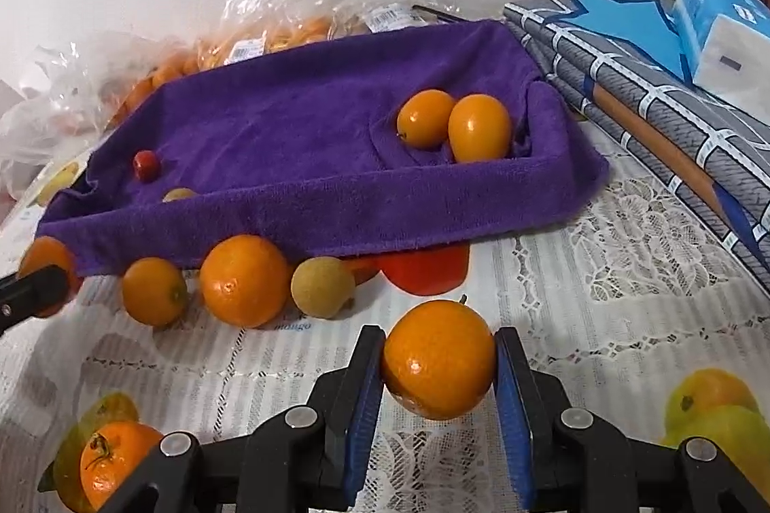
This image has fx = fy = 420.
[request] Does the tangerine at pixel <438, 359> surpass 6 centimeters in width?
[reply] No.
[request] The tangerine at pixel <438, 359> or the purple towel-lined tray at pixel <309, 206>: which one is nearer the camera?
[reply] The tangerine.
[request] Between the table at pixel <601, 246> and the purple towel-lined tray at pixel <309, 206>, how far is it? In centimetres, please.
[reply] 12.7 centimeters.
